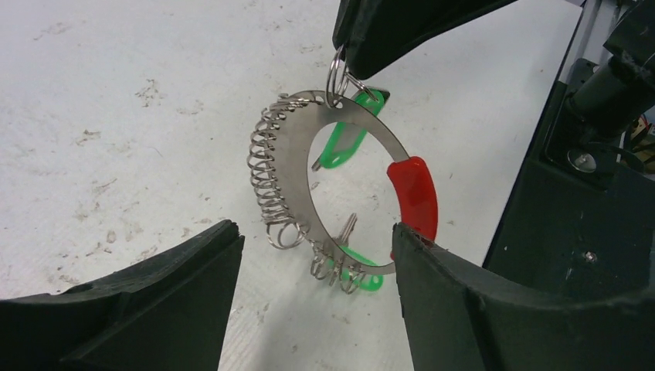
The gripper tips — how far from the red segment?
Approx. 4.7 cm

